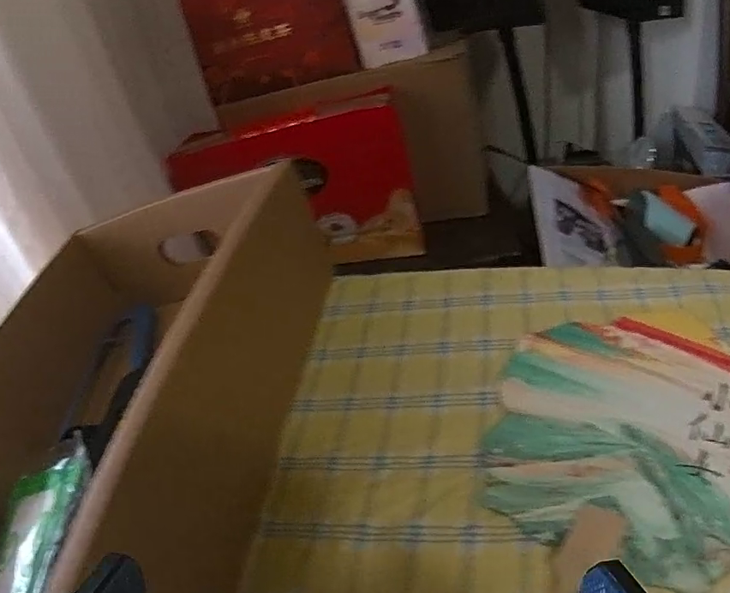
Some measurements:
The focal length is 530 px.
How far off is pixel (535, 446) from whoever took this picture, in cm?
27.5 cm
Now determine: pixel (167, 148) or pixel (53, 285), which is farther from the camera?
Pixel (167, 148)
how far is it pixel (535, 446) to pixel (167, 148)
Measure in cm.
65.5 cm
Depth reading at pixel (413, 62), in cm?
68.0 cm
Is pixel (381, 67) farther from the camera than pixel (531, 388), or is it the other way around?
Pixel (381, 67)
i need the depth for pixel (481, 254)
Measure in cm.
74.4 cm
